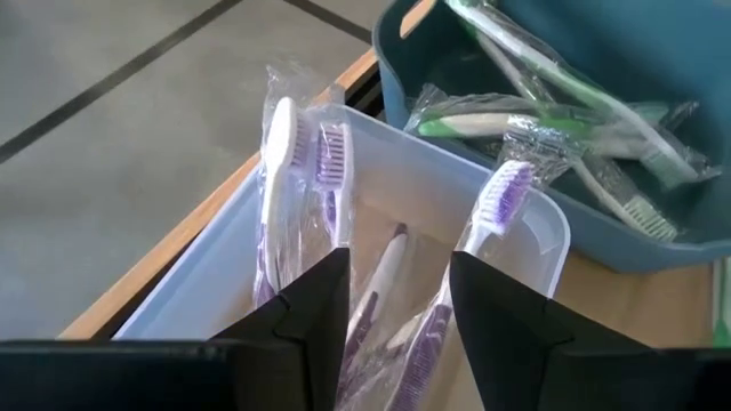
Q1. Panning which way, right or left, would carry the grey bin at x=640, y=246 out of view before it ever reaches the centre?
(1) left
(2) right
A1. 1

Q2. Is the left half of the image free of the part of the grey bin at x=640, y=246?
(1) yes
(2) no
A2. 1

